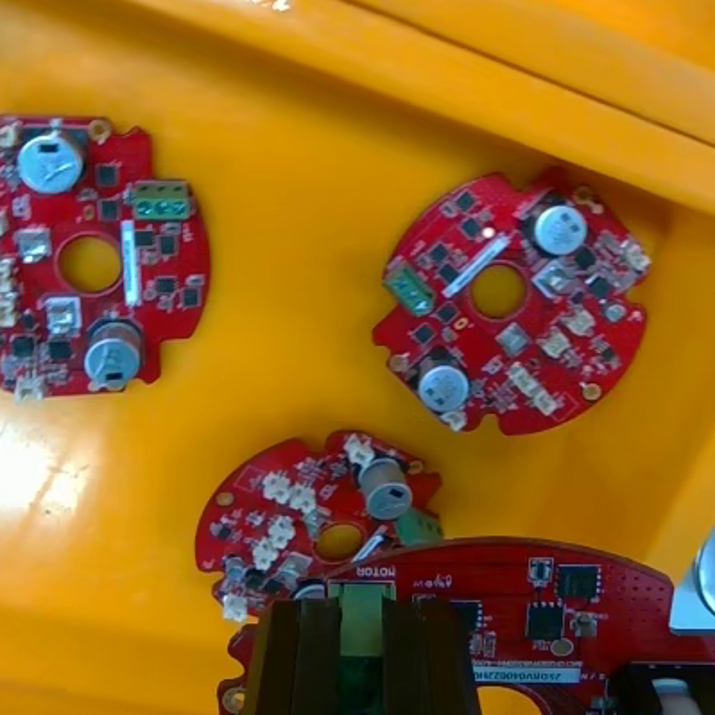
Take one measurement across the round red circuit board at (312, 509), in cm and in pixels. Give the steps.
Actual size ~ 8.9 cm
Edge pixels: (196, 558), (421, 464)
Apparent size = sqrt((421 - 196)**2 + (558 - 464)**2) = 244 px
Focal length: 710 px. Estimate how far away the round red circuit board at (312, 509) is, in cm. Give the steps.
Distance from the camera = focal length * actual size / apparent size = 710 * 8.9 / 244 = 25.9 cm
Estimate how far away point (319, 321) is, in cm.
24.5
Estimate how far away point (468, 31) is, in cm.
15.7
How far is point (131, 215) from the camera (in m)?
0.220
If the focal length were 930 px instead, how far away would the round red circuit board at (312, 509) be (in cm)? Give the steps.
Distance from the camera = focal length * actual size / apparent size = 930 * 8.9 / 244 = 33.9 cm
